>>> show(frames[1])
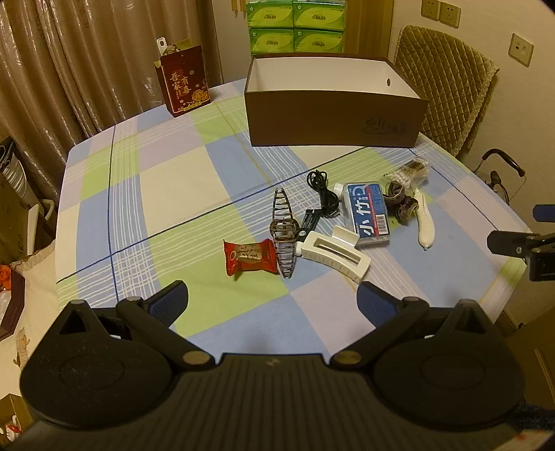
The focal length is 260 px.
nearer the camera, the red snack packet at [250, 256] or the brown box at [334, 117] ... red snack packet
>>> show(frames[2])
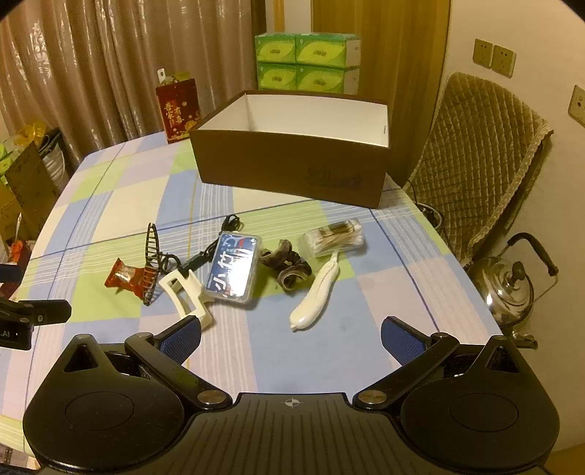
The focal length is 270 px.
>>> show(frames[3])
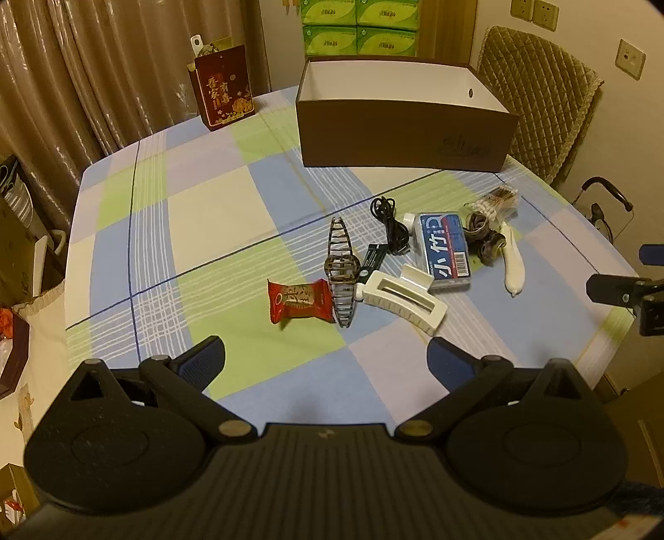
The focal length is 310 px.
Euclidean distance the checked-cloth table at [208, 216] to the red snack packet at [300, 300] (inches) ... 8.2
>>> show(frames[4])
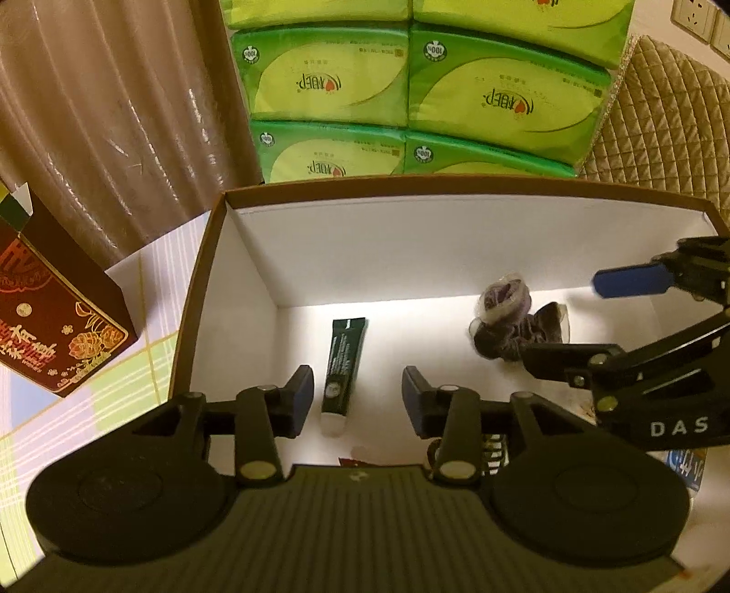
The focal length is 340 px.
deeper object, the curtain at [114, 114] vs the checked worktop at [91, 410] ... curtain
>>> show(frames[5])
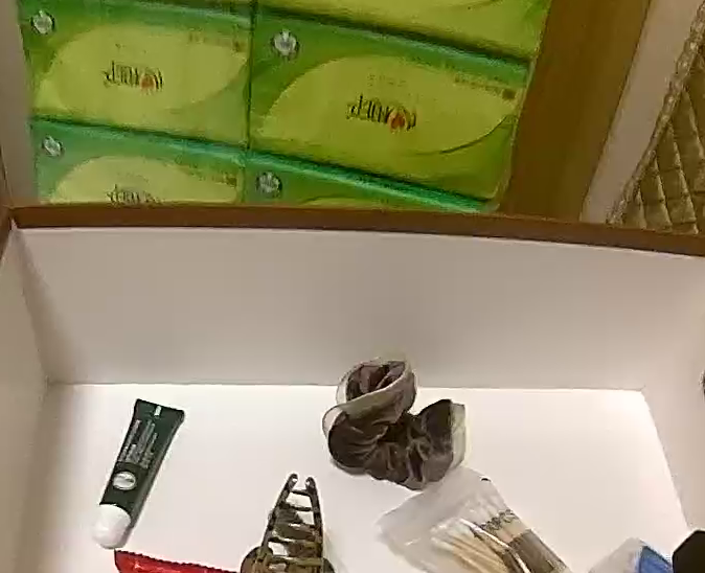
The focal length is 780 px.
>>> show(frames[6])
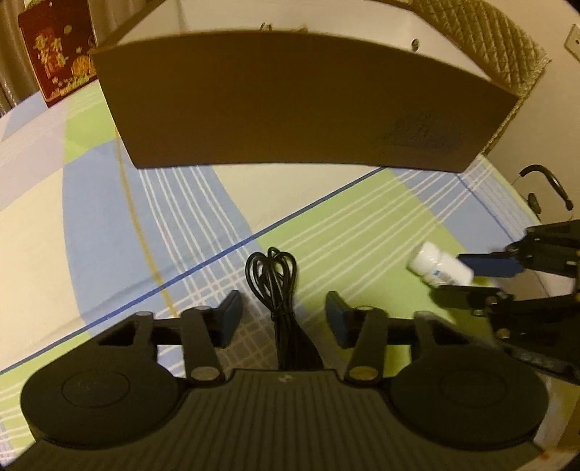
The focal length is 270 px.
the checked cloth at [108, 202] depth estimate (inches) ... 7.5
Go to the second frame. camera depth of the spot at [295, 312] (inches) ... 12.2
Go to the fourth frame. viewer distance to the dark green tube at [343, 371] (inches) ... 8.3
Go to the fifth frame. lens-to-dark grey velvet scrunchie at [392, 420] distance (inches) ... 13.6
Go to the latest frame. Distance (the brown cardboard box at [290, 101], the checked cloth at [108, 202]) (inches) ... 6.5
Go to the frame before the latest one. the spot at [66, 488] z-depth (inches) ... 13.2
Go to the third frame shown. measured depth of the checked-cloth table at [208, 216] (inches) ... 16.4
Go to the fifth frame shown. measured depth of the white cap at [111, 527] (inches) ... 12.4
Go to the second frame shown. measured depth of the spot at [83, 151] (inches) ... 49.8
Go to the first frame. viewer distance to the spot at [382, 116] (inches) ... 16.8
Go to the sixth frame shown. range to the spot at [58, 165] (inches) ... 8.0
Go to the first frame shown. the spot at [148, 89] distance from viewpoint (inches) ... 48.6
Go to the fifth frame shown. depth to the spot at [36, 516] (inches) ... 12.5
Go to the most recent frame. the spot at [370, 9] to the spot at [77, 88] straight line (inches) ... 17.3
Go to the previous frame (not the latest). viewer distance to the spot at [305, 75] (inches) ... 14.7
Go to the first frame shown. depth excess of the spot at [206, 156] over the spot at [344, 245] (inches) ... 6.1
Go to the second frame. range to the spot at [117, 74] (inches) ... 40.1
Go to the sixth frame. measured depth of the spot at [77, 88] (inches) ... 10.4
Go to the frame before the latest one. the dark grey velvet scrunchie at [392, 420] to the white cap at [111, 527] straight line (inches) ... 5.2
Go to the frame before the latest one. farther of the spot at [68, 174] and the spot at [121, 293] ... spot at [68, 174]
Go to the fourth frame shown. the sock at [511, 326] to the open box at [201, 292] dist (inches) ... 6.8
